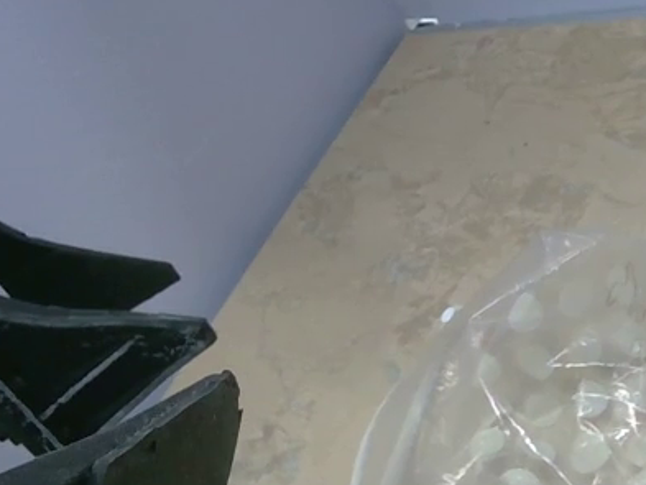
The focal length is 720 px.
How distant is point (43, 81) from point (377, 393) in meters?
0.435

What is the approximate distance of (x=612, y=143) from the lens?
0.625 meters

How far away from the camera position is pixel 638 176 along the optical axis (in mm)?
586

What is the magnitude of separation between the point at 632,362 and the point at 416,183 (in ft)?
1.132

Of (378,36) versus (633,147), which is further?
(378,36)

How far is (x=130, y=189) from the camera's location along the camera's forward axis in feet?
2.637

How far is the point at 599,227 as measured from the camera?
0.582 metres

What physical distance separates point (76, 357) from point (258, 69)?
60.8 centimetres

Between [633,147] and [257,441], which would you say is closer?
[633,147]

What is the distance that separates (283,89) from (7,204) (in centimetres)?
33.5

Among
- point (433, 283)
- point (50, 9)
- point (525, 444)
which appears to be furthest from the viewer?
point (50, 9)

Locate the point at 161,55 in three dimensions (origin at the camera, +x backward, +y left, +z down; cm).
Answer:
(-80.7, 16.6, -19.9)

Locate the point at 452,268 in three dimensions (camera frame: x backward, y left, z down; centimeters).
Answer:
(-66.4, -12.3, 2.5)

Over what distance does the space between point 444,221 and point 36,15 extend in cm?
43.1

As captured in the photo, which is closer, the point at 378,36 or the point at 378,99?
the point at 378,99

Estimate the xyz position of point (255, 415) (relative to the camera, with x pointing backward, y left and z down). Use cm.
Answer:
(-71.8, 6.2, 16.9)

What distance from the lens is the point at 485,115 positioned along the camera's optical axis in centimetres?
76.5

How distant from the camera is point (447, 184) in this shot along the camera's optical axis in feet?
2.411

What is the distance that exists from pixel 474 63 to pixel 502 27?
61 mm

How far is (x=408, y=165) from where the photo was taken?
2.619 feet

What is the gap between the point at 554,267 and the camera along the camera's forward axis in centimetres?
51.8

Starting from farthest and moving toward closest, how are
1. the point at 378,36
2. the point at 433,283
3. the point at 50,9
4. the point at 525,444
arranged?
the point at 378,36 → the point at 50,9 → the point at 433,283 → the point at 525,444

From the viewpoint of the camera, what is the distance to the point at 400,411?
1.933 feet
